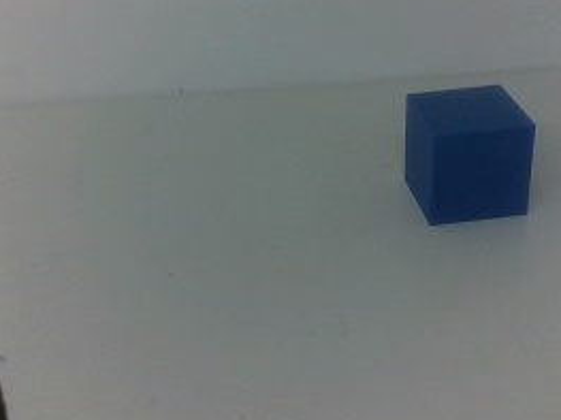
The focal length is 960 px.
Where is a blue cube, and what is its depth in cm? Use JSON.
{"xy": [468, 126], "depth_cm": 45.4}
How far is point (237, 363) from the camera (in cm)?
39.1
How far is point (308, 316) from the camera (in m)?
0.41
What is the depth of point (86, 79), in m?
0.62
